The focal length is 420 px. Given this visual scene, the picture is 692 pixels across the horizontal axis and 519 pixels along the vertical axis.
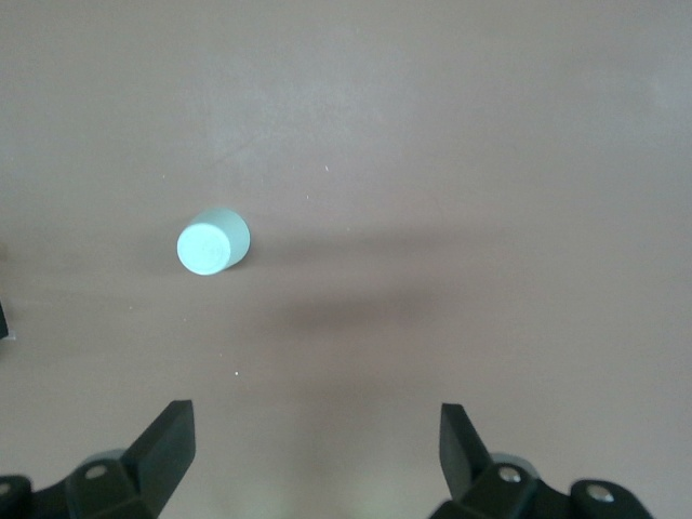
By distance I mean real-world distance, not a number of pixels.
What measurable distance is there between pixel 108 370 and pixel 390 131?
48.3cm

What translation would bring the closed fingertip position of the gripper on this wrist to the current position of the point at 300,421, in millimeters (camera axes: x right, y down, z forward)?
(-58, 166, 426)

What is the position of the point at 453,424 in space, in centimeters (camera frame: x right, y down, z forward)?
(3.3, 5.2, 13.2)

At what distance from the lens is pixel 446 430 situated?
5.61 inches

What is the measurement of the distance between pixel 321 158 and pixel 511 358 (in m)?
0.380

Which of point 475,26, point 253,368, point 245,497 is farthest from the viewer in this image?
point 245,497

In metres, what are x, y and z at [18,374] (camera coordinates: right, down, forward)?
(-0.437, 0.150, 0.549)

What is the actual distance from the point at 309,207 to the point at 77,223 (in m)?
0.287

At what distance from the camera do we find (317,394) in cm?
58.1

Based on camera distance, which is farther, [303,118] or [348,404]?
[348,404]

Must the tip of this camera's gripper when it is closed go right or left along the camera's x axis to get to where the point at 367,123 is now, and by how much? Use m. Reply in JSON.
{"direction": "right", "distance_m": 0.033}

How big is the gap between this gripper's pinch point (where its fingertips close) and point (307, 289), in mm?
387

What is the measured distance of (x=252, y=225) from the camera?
525 millimetres

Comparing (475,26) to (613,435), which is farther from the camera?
(613,435)

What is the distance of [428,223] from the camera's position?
538mm

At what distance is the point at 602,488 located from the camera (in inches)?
3.83

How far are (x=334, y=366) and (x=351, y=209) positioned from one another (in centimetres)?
21.5

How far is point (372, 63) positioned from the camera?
491 mm

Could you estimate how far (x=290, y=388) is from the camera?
0.577m

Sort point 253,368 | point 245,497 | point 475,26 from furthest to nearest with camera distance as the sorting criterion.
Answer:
point 245,497, point 253,368, point 475,26

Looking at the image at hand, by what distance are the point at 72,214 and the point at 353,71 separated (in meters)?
0.382

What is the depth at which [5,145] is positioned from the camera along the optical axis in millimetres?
486

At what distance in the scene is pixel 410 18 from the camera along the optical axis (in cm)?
48.3

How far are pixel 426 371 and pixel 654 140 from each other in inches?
16.68

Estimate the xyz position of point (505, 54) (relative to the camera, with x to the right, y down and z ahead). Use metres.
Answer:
(0.188, -0.248, 0.498)

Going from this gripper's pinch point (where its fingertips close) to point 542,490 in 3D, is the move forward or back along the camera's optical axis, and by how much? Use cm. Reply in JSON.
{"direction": "back", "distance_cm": 6.0}
